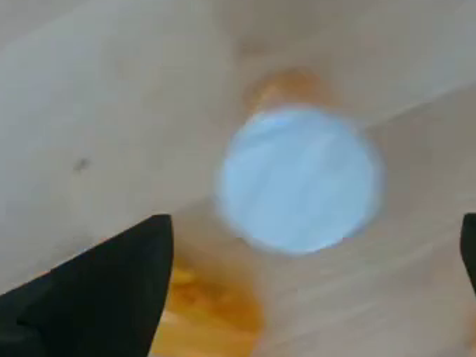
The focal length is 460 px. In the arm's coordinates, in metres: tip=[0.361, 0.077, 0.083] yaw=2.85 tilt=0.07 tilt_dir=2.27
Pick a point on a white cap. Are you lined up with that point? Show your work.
White cap: at (301, 169)
Going straight down, the gripper lands at: (308, 191)
Error right in the picture ≈ -0.002 m
Error up in the picture ≈ 0.007 m
Picture right, in the arm's axes = (cos(yaw), sin(yaw)) = (cos(2.85), sin(2.85)) = (-0.958, 0.287)
Picture up, in the arm's axes = (-sin(yaw), cos(yaw)) = (-0.287, -0.958)
Move = error right * picture right + error up * picture up = -0.002 * (-0.958, 0.287) + 0.007 * (-0.287, -0.958) = (0.000, -0.007) m
Target = tip + move = (0.361, 0.077) + (0.000, -0.007) = (0.361, 0.070) m
Distance to move = sqrt(0.000^2 + (-0.007)^2) = 0.007 m
Lined up (within 0.02 m)? 0.007 < 0.02, so yes
